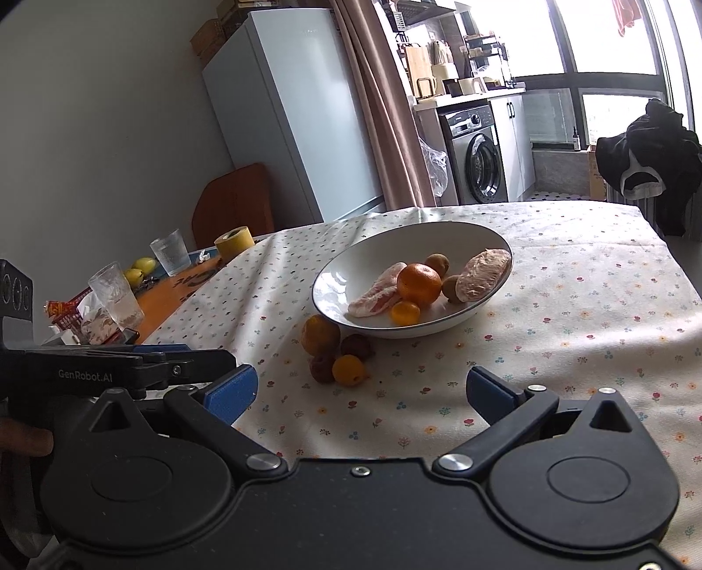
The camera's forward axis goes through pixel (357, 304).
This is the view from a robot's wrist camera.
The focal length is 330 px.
From the gripper camera's point of view, where exactly is the peeled citrus segment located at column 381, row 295? Please answer with x, y, z in cm using the axes x right, y down, z forward.

(2.1, 0.7, 32.3)

